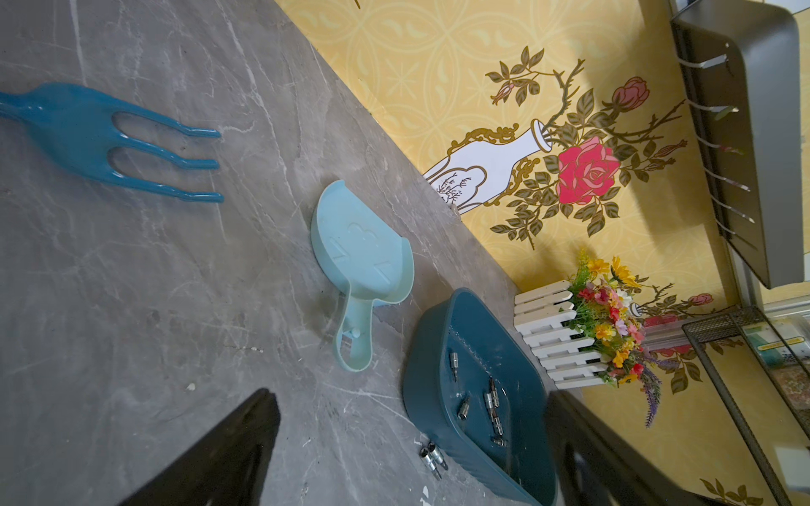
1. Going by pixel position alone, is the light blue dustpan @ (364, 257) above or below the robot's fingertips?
The light blue dustpan @ (364, 257) appears above the robot's fingertips in the shot.
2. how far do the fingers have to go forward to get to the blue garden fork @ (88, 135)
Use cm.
12.9 centimeters more.
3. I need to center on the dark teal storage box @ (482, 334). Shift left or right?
Pretty sure it's right.
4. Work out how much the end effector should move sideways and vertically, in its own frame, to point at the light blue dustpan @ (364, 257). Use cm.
Move 5.2 centimeters left and 7.7 centimeters down.
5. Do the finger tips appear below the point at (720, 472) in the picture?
No.
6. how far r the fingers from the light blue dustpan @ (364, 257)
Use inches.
It's 10.0 inches.
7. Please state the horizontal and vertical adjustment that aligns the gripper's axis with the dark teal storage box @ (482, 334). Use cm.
Go 10.9 centimeters right and 20.5 centimeters down.
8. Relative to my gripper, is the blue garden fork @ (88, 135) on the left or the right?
The answer is left.
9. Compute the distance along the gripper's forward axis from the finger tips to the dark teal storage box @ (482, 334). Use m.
0.249 meters forward.
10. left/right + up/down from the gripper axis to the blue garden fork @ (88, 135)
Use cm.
Shift 20.5 centimeters left and 6.5 centimeters up.
